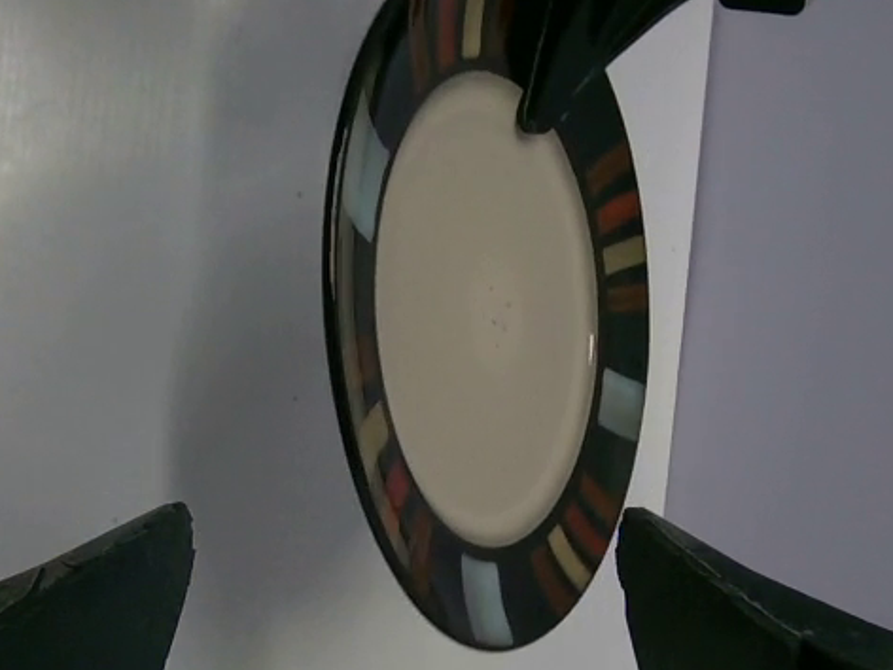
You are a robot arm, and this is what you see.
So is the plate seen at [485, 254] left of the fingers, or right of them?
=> I'd say right.
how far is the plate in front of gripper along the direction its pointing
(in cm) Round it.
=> About 13cm along the axis.
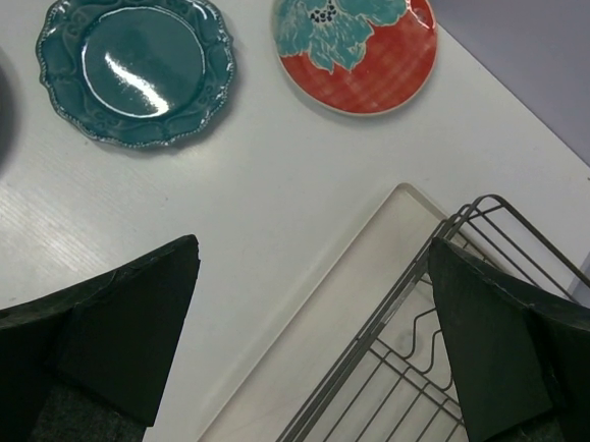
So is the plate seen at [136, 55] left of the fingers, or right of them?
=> I'd say left.
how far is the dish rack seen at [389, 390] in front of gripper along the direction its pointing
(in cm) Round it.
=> About 4cm along the axis.
